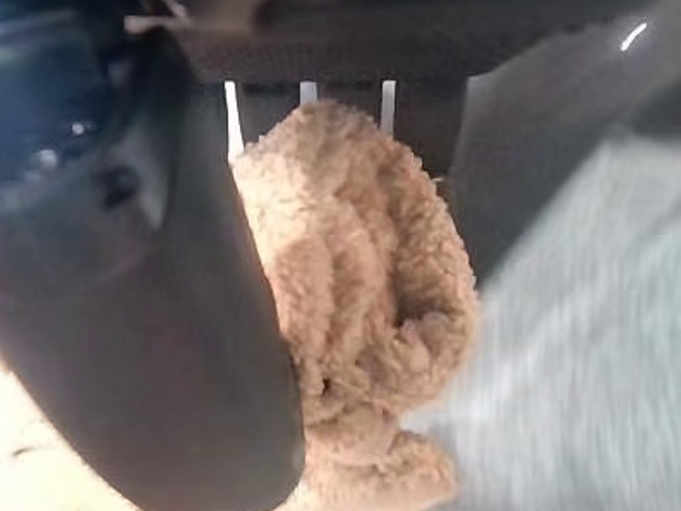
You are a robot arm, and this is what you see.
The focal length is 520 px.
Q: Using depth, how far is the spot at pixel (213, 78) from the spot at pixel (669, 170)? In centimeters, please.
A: Approximately 12.6 centimeters.
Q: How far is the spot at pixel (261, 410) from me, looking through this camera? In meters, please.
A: Approximately 0.076 meters.
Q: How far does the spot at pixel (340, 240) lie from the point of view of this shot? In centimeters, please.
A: Approximately 8.0 centimeters.
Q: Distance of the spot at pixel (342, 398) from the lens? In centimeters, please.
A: Approximately 8.6 centimeters.
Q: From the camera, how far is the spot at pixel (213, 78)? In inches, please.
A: Approximately 2.8 inches.
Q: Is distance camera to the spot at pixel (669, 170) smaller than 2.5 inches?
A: No.
